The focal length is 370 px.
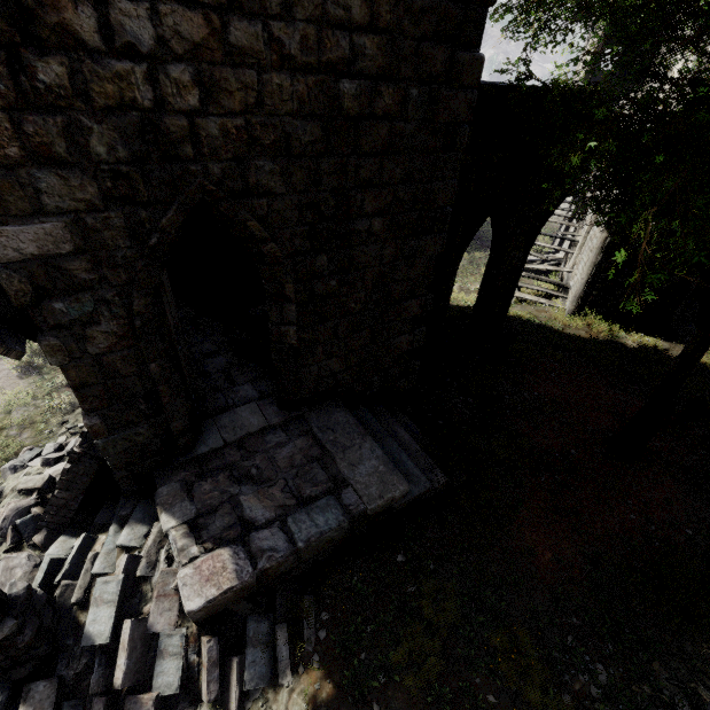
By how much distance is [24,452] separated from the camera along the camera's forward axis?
7.29 meters

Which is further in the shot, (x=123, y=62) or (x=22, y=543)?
(x=22, y=543)

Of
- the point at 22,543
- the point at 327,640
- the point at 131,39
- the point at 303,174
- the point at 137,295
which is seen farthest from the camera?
the point at 22,543

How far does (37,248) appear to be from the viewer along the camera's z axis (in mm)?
3593

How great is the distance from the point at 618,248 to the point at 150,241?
45.1 ft

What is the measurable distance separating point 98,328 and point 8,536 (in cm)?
434

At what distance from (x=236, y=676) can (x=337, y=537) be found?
197 centimetres

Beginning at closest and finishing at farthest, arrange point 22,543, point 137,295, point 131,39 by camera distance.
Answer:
point 131,39
point 137,295
point 22,543

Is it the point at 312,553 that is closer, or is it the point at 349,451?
the point at 312,553

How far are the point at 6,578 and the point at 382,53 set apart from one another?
8.77 metres

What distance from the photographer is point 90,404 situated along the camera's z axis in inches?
187

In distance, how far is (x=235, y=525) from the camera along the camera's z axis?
207 inches

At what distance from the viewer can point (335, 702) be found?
4438mm

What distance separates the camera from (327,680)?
181 inches

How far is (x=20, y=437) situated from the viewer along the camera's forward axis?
7741 millimetres

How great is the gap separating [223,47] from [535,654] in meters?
7.95

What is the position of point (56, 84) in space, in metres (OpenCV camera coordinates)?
(-2.51, -2.27, 3.11)

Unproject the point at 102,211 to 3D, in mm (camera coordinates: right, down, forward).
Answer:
(-2558, -1449, 3743)

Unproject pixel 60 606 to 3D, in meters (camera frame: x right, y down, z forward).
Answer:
(-3.84, 3.28, 4.77)

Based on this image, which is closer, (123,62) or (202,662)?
(123,62)

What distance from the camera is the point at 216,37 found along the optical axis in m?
3.50

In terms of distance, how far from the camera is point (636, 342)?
12307 mm

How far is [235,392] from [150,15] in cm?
565
